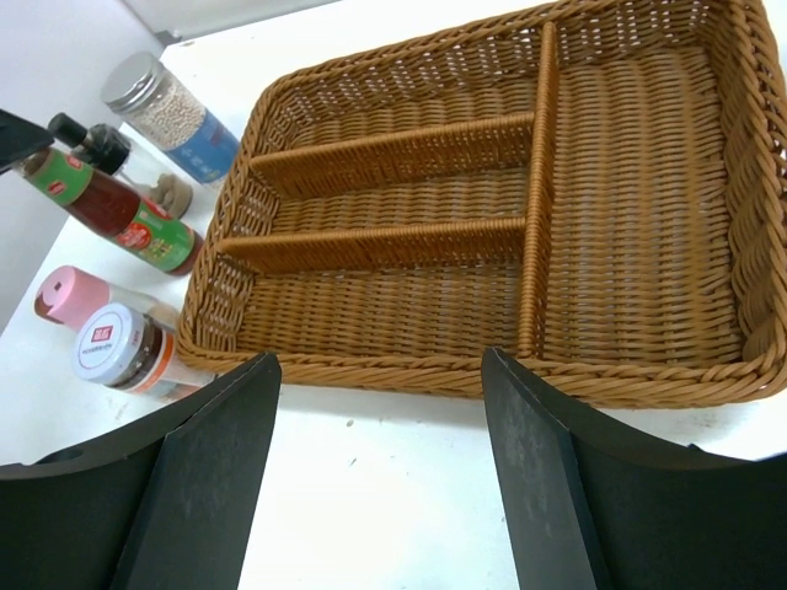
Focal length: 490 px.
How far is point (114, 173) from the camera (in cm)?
47.8
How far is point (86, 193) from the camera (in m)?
0.396
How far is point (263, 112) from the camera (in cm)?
45.3
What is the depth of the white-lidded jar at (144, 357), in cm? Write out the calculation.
Real size ≈ 5.4 cm
Endpoints: (135, 392), (155, 322)
Size in pixels = √((155 − 135)² + (392 − 322)²) = 73 px
Depth = focal length × real size / size in pixels = 490 × 5.4 / 73 = 36.2 cm
